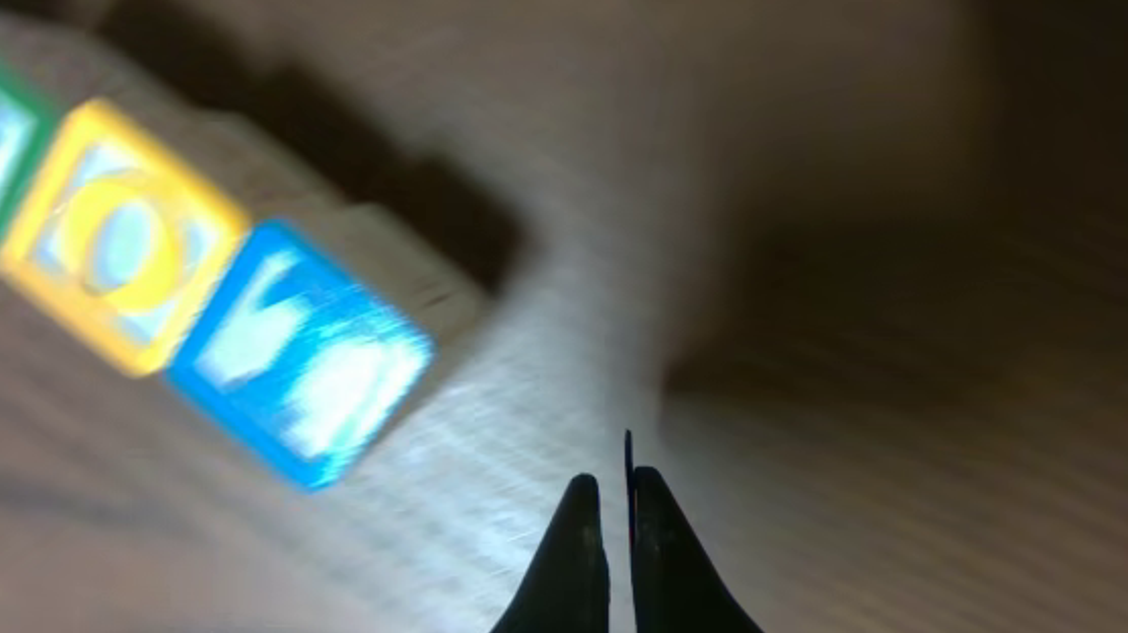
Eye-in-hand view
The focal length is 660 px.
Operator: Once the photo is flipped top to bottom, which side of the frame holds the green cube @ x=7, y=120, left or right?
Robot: left
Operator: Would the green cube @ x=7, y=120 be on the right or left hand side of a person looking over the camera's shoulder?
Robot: left
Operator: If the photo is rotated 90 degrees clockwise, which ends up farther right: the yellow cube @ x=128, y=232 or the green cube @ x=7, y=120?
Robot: the green cube
